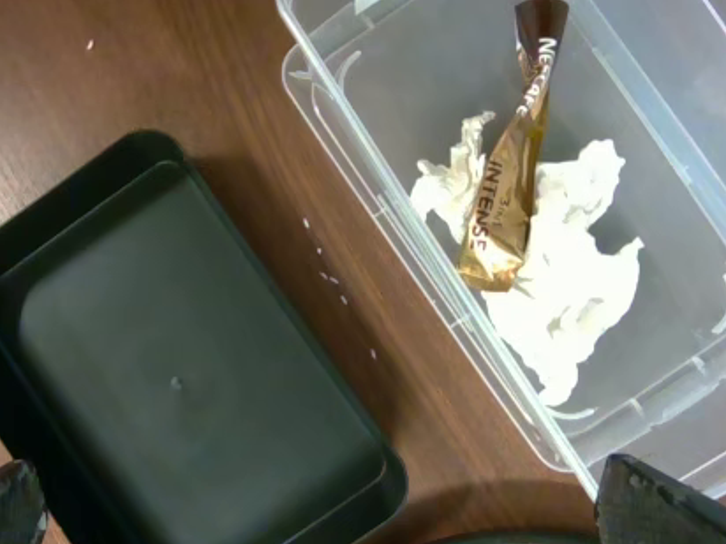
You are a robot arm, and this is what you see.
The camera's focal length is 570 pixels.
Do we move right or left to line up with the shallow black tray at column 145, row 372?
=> Left.
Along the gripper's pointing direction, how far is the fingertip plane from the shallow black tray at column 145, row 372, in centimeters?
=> About 23.7 centimetres.
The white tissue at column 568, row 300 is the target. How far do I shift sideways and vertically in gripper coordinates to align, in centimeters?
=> Right: 14.4 centimetres / down: 8.5 centimetres.
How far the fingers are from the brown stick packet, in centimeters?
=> About 26.3 centimetres.
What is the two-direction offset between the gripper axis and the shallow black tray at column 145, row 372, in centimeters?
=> Left: 11.7 centimetres / down: 14.1 centimetres.
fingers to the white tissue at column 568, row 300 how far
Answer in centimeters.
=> About 28.6 centimetres.
